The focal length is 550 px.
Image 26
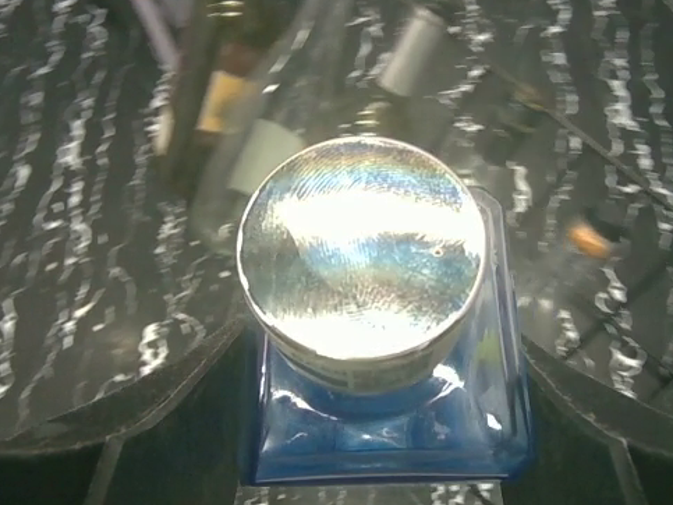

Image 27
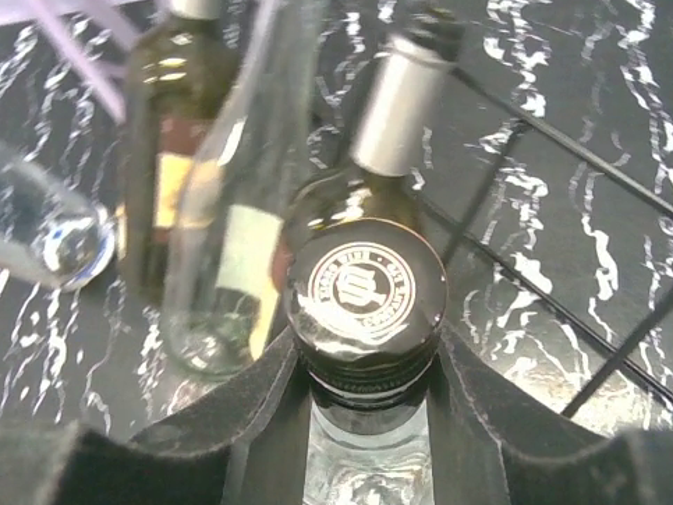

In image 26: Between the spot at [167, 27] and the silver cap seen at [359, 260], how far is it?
Roughly 63 centimetres.
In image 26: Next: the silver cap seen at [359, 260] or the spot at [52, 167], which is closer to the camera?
The nearer one is the silver cap seen at [359, 260].
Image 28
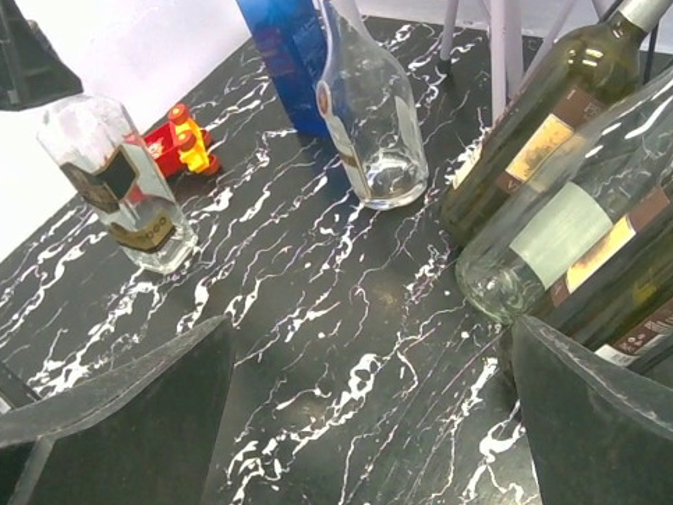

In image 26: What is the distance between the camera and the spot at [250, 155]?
Somewhere near 51 centimetres.
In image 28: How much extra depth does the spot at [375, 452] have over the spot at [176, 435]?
33 centimetres more distance.
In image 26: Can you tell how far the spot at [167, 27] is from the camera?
I'd estimate 64 centimetres.
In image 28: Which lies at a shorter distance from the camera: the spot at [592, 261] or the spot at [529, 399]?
The spot at [529, 399] is nearer.
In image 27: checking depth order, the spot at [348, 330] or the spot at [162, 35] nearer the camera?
Pretty sure it's the spot at [348, 330].
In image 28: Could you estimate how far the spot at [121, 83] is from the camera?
Maybe 85 centimetres.
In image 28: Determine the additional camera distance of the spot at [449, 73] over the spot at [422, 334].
I'd say 23 centimetres.
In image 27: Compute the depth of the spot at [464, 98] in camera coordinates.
Estimated at 47 centimetres.
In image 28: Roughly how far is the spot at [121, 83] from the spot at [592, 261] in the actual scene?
About 76 centimetres, straight-line.
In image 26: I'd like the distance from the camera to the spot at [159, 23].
The camera is 53 centimetres from the spot at [159, 23].
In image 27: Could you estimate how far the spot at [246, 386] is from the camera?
Around 10 centimetres.
